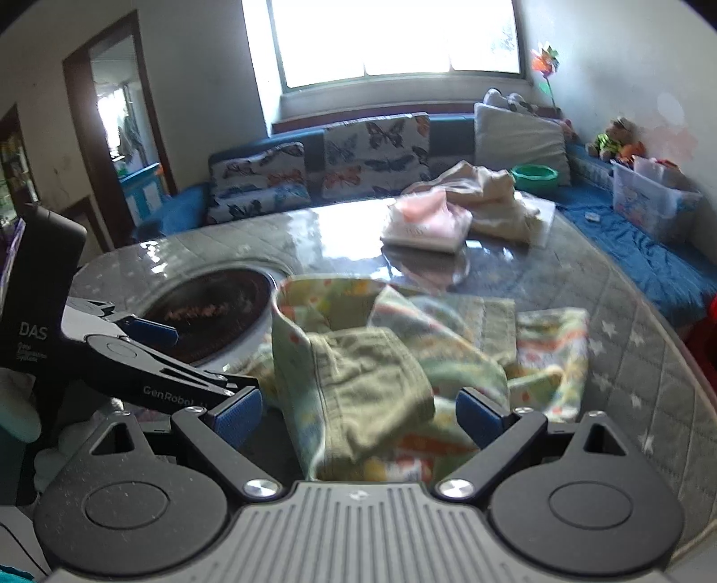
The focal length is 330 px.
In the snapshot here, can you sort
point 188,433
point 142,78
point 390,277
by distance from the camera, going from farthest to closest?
point 142,78, point 390,277, point 188,433

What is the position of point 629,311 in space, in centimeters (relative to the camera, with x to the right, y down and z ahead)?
(33.6, 0.1, 31.2)

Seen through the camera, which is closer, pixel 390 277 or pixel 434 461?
pixel 434 461

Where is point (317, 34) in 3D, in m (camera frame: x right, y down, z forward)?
(-0.339, -2.265, 2.020)

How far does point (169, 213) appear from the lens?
4.823ft

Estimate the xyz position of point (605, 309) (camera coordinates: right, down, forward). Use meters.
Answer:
(0.299, -0.002, 0.324)

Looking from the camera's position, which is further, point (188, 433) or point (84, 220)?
point (84, 220)

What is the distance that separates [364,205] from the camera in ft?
2.209

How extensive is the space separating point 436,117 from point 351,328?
73.77 inches

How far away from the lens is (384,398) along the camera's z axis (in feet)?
0.644

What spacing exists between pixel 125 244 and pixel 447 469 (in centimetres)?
319.3

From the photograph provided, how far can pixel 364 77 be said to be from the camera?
2223 mm

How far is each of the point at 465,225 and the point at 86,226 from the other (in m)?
3.155

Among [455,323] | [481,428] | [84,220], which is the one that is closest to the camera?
[481,428]

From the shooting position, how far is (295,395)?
22.2cm

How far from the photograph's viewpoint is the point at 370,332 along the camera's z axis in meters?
0.251

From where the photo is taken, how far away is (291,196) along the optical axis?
1.727m

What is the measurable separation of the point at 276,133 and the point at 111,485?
2.415 metres

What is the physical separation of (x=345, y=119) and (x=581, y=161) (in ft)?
5.111

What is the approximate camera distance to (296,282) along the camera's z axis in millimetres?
302

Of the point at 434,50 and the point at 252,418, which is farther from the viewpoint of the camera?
the point at 434,50

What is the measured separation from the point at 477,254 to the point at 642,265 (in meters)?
0.938

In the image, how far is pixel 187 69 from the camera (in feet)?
5.108
